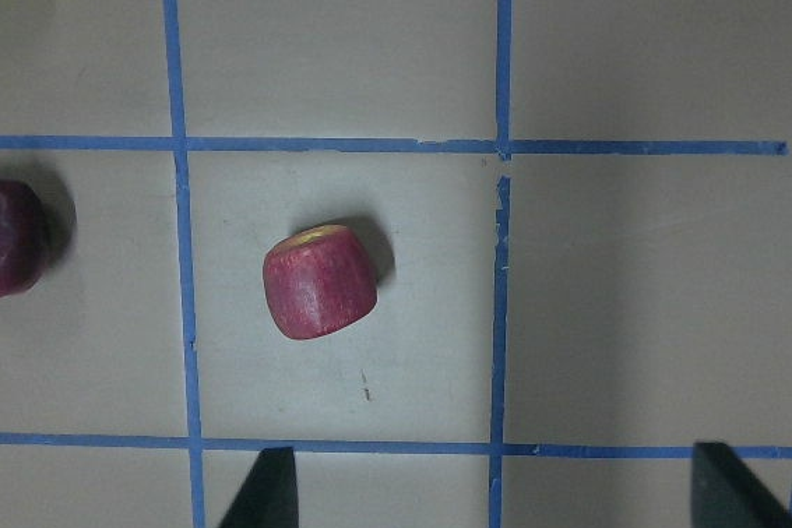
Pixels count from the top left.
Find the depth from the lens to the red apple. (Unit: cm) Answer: 44.1 centimetres
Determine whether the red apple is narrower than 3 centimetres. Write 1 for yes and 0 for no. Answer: 0
